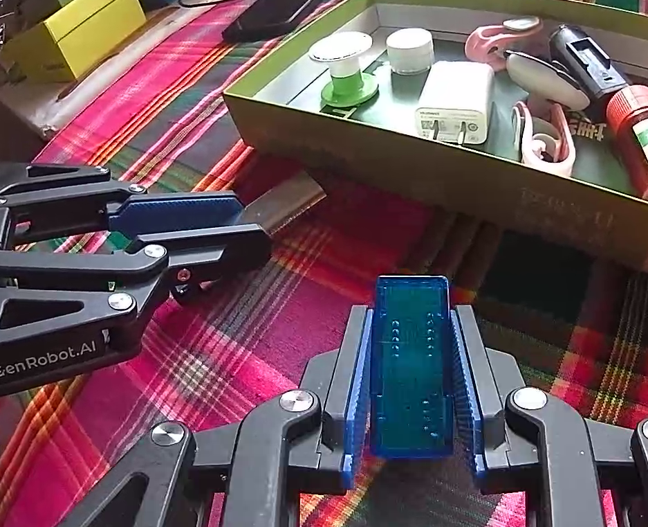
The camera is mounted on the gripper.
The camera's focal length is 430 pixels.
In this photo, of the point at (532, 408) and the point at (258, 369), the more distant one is the point at (258, 369).
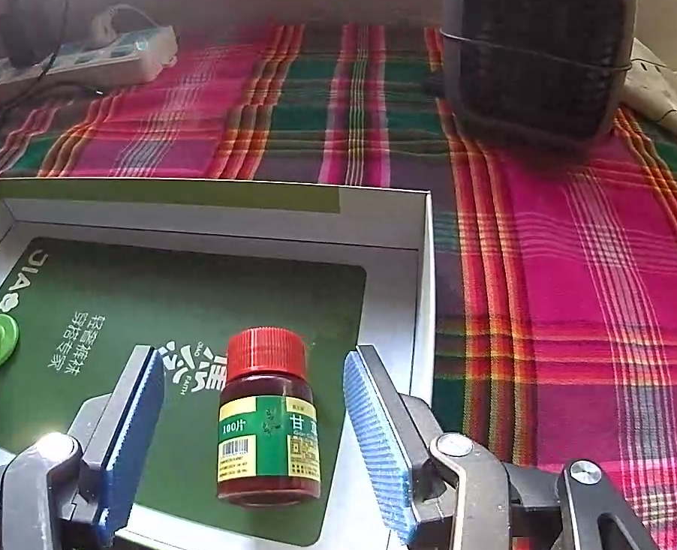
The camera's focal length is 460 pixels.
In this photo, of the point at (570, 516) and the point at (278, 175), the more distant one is the point at (278, 175).
